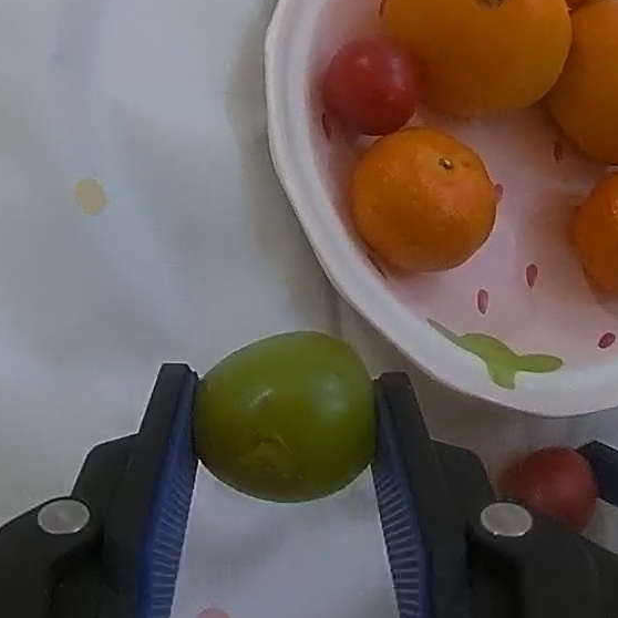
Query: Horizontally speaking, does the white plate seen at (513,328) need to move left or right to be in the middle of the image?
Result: left
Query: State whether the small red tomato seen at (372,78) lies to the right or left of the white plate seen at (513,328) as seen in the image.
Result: left
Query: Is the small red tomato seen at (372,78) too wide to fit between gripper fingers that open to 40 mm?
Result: no
